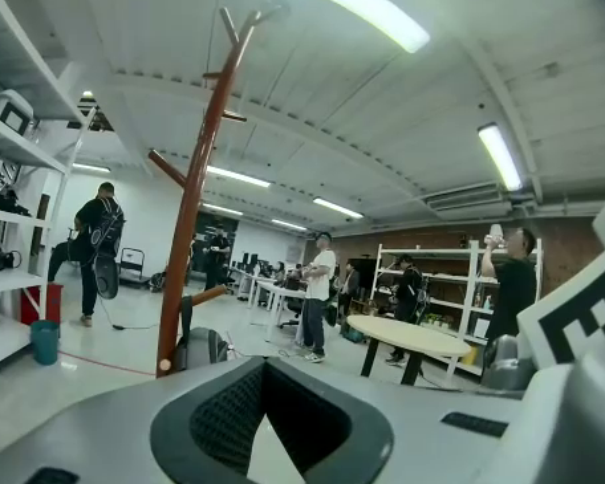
distance camera to the spot at column 185, row 113: 2.2 meters
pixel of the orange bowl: not in frame
the rack seen at column 198, row 190 range from camera: 0.3 meters
range to the spot at column 394, row 365: 2.5 meters
lens-to-bag seen at column 204, row 346 distance: 0.3 meters
